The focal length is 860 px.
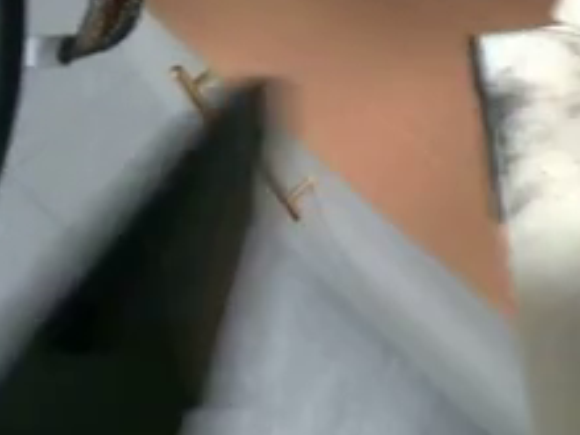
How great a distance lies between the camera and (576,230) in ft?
0.44

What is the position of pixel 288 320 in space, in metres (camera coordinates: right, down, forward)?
(0.005, 0.162, 1.434)

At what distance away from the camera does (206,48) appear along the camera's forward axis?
647 mm

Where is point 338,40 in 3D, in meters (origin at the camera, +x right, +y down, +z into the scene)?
(0.034, -0.125, 0.607)

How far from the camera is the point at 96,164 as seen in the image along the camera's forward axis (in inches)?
48.34

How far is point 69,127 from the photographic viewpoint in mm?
1175

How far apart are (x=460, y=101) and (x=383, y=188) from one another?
77mm

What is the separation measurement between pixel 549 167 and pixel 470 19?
1.522 feet

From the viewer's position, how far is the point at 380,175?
1.739 feet

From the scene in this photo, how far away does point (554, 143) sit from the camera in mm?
134

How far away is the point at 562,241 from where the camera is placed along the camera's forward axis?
0.14 meters

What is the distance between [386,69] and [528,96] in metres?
0.45

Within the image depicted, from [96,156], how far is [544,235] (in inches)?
44.27

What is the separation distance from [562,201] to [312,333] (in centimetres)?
128.6

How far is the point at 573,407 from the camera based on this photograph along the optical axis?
142 millimetres

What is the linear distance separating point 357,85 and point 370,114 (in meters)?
0.03

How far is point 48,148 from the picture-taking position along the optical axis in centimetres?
117.7

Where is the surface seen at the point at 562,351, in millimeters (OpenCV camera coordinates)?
(45, 23, 140)
